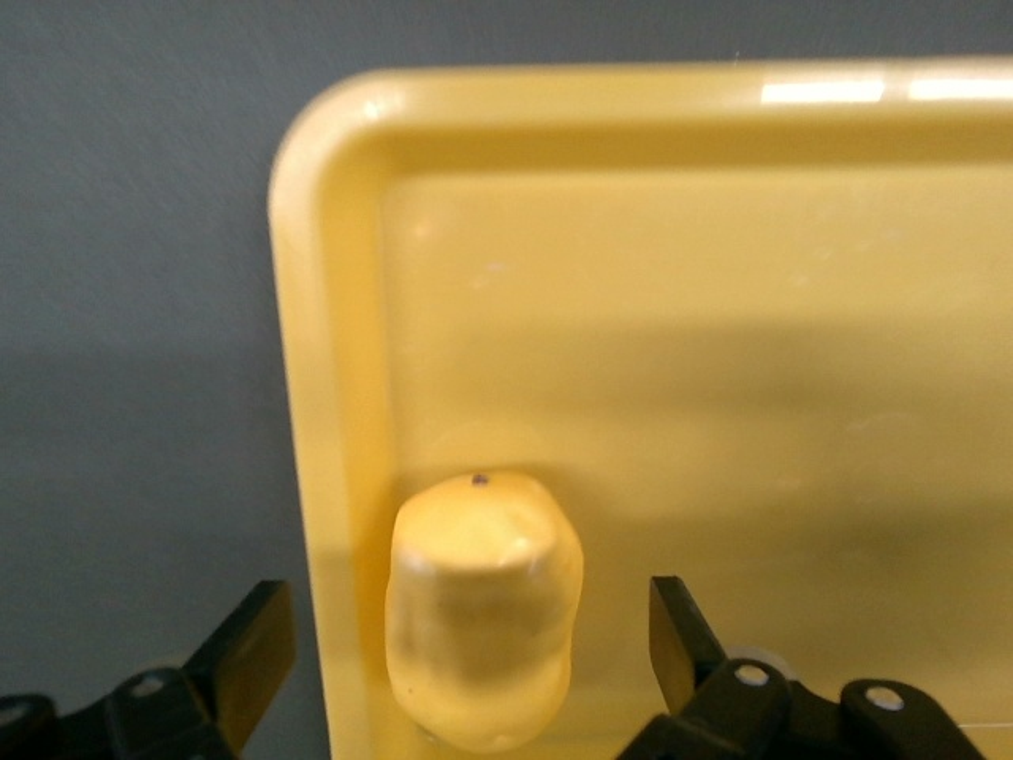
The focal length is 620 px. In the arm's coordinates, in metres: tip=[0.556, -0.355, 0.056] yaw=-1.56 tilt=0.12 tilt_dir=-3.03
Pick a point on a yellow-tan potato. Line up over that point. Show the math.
Yellow-tan potato: at (483, 611)
Spot straight below the gripper: (475, 593)
Error right in the picture: about 0.002 m
Error up in the picture: about -0.006 m
Picture right, in the arm's axes = (cos(yaw), sin(yaw)) = (cos(-1.56), sin(-1.56)) = (0.011, -1.000)
Picture up, in the arm's axes = (-sin(yaw), cos(yaw)) = (1.000, 0.011)
Move = error right * picture right + error up * picture up = 0.002 * (0.011, -1.000) + (-0.006) * (1.000, 0.011) = (-0.006, -0.002) m
Target = tip + move = (0.556, -0.355) + (-0.006, -0.002) = (0.550, -0.357) m
Distance to move = sqrt((-0.006)^2 + (-0.002)^2) = 0.006 m
Lined up already (within 0.02 m)? 0.006 < 0.02, so yes
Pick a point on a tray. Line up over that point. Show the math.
Tray: at (713, 317)
Spot straight below the gripper: (475, 593)
Error right in the picture: about 0.081 m
Error up in the picture: about 0.073 m
Picture right, in the arm's axes = (cos(yaw), sin(yaw)) = (cos(-1.56), sin(-1.56)) = (0.011, -1.000)
Picture up, in the arm's axes = (-sin(yaw), cos(yaw)) = (1.000, 0.011)
Move = error right * picture right + error up * picture up = 0.081 * (0.011, -1.000) + 0.073 * (1.000, 0.011) = (0.074, -0.080) m
Target = tip + move = (0.556, -0.355) + (0.074, -0.080) = (0.630, -0.435) m
Distance to move = sqrt(0.074^2 + (-0.080)^2) = 0.109 m
Lined up already (within 0.02 m)? 0.109 >= 0.02, so no
